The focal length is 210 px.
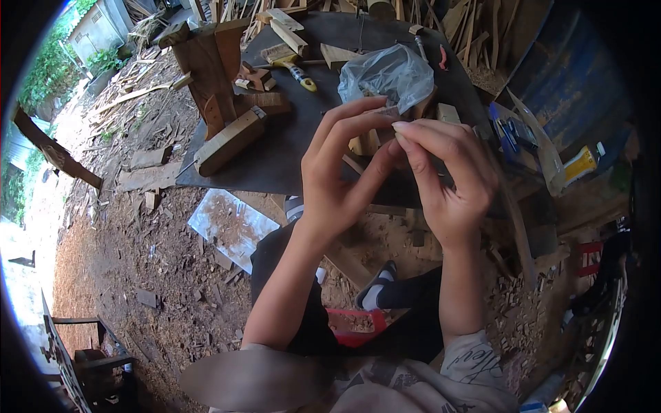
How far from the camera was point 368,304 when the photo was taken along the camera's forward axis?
820mm

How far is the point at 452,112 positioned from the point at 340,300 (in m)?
0.957

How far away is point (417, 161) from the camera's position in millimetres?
159

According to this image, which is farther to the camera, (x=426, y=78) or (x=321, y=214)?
(x=426, y=78)

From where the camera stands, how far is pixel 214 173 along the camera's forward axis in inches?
11.48

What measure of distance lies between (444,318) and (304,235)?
277 mm

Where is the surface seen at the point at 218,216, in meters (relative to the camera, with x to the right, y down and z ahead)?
(-0.638, 0.055, 1.147)

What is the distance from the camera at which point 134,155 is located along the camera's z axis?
51.41 inches

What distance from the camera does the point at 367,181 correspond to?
18.6 cm

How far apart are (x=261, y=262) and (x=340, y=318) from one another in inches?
31.38

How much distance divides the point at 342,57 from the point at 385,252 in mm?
909

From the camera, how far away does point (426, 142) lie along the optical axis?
0.137m

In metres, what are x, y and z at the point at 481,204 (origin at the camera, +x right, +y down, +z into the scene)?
(0.119, -0.002, 0.131)

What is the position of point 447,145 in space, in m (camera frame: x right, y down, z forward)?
(0.085, -0.043, 0.127)

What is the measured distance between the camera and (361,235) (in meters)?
1.077

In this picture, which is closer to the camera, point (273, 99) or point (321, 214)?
point (321, 214)

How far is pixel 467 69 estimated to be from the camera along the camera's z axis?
1636 mm

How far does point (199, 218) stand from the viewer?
114.1 centimetres

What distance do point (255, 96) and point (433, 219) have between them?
31.1 cm

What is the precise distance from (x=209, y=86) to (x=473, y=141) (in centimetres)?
31.1
